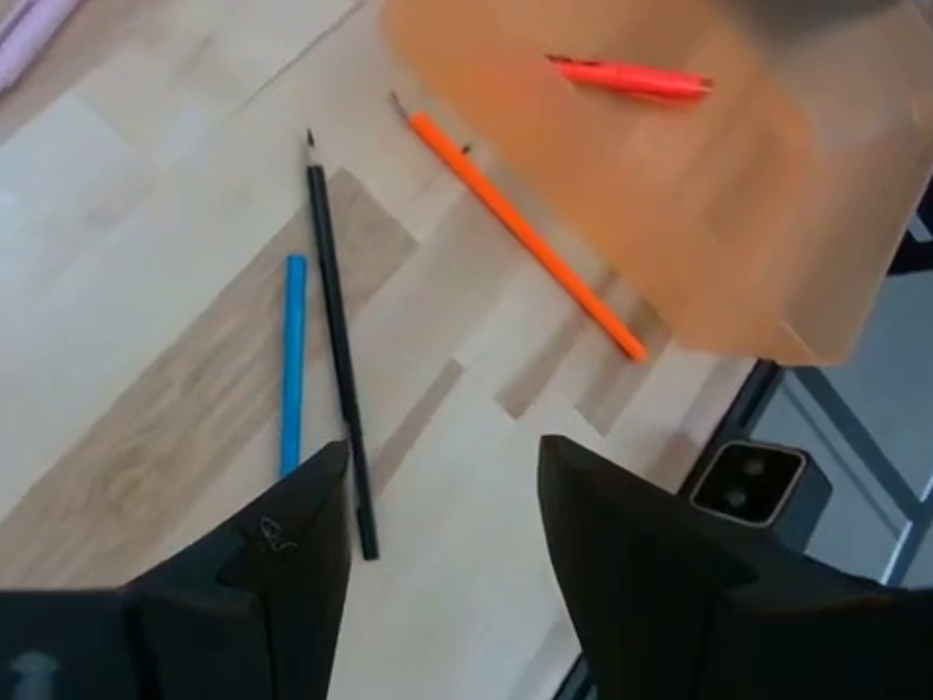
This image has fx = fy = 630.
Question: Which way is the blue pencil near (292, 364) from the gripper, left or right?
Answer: Left.

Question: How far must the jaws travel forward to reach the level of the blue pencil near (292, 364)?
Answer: 13.2 centimetres.

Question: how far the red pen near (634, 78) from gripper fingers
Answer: 27.5 centimetres.

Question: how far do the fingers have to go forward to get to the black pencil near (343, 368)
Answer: 13.9 centimetres.

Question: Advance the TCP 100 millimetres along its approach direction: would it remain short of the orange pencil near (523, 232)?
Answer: Yes.

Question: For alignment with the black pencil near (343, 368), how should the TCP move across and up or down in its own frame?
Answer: 2.7 centimetres to the left and 3.6 centimetres down.

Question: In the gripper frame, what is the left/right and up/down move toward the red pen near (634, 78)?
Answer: 11.1 centimetres to the right and 7.8 centimetres up.

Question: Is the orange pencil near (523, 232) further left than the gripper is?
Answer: No.

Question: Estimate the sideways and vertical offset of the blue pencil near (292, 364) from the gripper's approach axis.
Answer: 4.7 centimetres to the left and 3.1 centimetres down.

